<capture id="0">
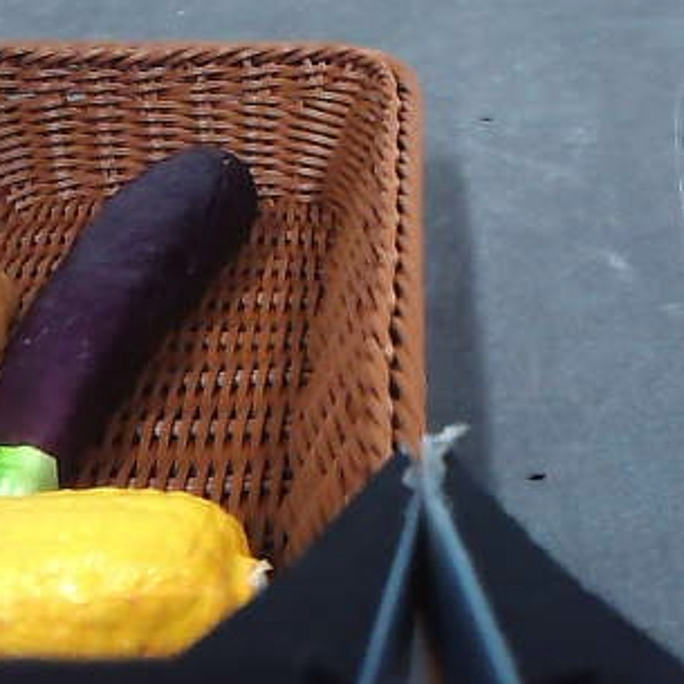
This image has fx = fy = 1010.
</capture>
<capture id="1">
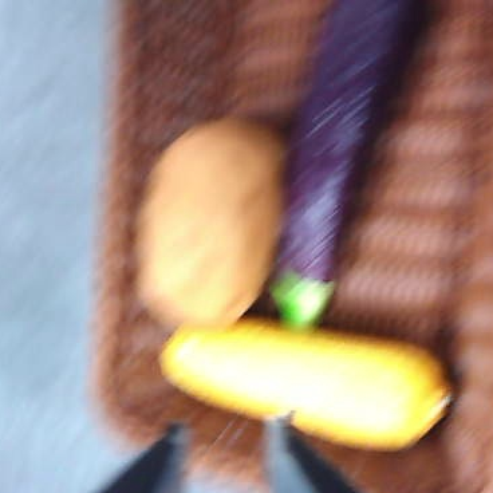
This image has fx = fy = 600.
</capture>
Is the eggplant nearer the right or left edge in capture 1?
Right.
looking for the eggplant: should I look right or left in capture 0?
Left.
